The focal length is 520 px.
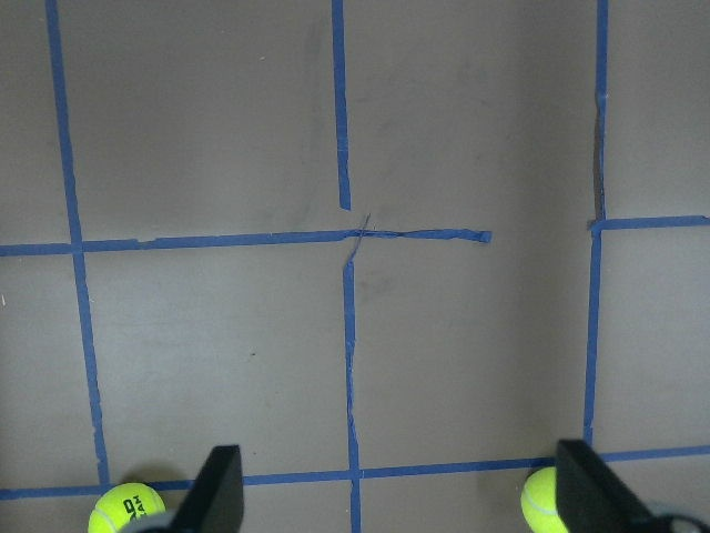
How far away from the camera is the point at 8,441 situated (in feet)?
1.60

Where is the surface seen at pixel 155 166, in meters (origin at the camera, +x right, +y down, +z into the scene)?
(-0.179, -0.091, 0.459)

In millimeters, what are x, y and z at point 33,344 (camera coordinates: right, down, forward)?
(-299, 71, 476)

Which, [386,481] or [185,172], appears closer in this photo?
[185,172]

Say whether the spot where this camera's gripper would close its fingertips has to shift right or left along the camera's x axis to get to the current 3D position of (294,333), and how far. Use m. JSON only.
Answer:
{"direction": "left", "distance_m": 0.071}

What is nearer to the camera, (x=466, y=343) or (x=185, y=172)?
(x=185, y=172)

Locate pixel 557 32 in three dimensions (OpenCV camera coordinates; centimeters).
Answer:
(18.0, -21.1, 46.1)

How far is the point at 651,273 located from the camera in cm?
49.9

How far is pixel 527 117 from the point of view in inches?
18.53

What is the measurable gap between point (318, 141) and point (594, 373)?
0.35m

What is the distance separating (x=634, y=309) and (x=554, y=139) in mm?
184

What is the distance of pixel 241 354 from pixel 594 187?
36.8cm

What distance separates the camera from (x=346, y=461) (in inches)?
20.07

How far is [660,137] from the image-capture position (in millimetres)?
480

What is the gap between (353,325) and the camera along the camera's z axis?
49.0 centimetres

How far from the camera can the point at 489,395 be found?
0.51 metres

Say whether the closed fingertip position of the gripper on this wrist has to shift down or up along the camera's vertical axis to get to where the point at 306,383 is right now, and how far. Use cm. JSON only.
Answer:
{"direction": "down", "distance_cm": 5.3}

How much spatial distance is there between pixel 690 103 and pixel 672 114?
0.064 feet

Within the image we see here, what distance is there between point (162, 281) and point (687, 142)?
50.6 centimetres

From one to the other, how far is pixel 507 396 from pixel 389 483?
146 millimetres

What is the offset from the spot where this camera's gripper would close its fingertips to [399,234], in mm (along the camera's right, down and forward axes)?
(28, -89, 320)

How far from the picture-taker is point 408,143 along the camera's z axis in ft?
1.54

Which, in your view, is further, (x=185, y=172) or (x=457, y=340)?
(x=457, y=340)

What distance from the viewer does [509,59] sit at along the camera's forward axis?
0.46 metres

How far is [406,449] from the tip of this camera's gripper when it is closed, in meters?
0.37
